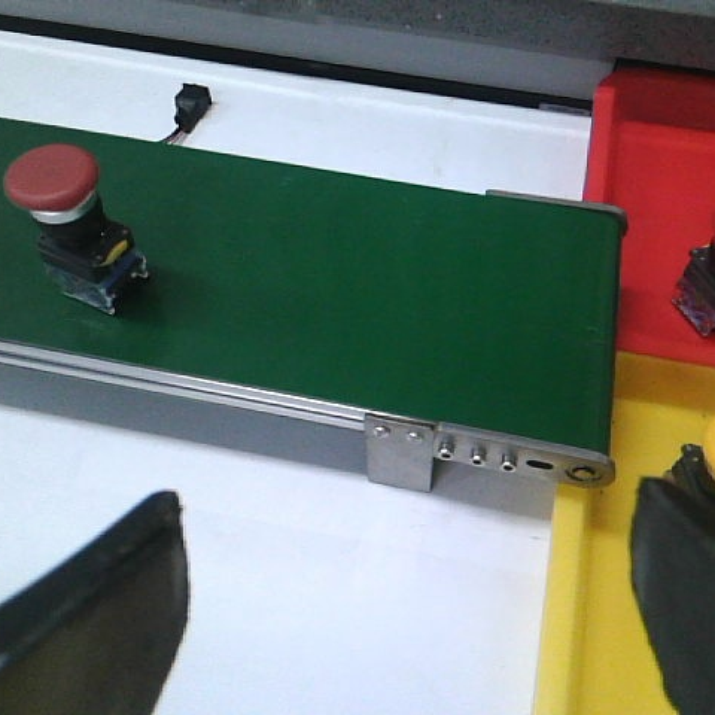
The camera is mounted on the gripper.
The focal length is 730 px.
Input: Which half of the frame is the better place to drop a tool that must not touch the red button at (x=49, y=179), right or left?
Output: Right
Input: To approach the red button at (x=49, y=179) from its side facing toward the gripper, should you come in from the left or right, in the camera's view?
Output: Right
